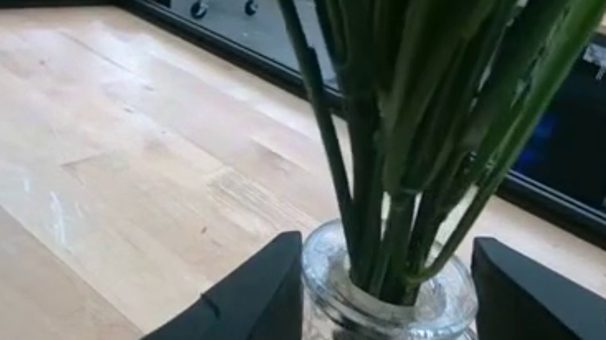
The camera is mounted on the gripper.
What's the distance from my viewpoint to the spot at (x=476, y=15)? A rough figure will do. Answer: roughly 0.06 m
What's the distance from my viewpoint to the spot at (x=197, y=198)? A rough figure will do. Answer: roughly 0.35 m
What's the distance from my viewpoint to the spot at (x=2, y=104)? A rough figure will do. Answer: roughly 0.40 m
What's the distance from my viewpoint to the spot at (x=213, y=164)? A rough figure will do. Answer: roughly 0.39 m
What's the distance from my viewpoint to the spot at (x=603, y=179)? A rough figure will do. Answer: roughly 2.28 m
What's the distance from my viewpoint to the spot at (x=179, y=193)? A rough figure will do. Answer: roughly 0.35 m
